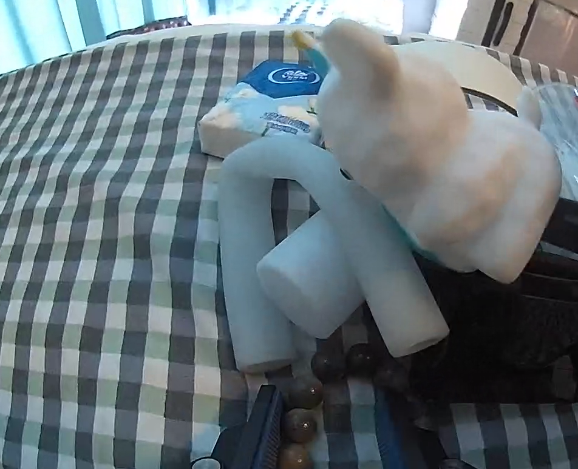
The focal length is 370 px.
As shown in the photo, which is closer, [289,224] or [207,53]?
[289,224]

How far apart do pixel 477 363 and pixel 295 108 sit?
126 millimetres

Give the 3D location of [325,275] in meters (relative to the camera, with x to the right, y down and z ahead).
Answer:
(0.010, 0.011, 0.098)

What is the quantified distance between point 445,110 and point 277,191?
0.100 meters

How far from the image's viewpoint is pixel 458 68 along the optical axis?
96mm

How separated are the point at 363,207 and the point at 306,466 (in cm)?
8.0

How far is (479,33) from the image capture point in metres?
1.167

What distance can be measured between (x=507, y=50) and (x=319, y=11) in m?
0.758

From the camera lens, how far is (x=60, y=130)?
0.207 m

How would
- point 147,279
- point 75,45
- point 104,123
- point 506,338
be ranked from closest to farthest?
point 506,338, point 147,279, point 104,123, point 75,45

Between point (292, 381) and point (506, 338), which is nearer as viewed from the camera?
point (506, 338)

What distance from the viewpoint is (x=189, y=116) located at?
0.202 metres

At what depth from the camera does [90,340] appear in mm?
130

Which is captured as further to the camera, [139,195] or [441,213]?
[139,195]

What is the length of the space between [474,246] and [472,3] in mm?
1466

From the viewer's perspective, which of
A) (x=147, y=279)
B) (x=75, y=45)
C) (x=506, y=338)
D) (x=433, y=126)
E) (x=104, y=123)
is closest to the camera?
(x=433, y=126)

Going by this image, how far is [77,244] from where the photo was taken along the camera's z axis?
0.156 metres

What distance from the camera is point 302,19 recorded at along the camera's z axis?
1.261 metres

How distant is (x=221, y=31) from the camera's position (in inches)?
9.52

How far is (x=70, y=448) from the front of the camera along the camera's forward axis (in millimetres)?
105

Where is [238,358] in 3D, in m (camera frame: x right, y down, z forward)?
(-0.017, 0.040, 0.117)

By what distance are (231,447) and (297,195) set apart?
0.356 feet

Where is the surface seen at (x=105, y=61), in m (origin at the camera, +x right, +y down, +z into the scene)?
(-0.137, -0.135, 0.235)
